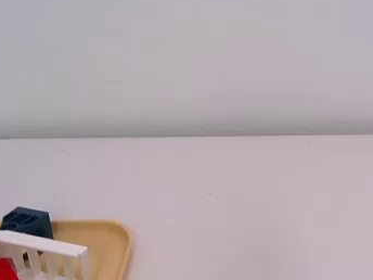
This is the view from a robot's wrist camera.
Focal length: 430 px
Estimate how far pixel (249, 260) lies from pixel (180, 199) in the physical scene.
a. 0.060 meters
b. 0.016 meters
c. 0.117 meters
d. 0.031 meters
c.
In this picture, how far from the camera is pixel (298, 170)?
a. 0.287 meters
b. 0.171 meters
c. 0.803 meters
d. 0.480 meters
d.
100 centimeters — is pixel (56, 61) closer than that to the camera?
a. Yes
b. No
a.
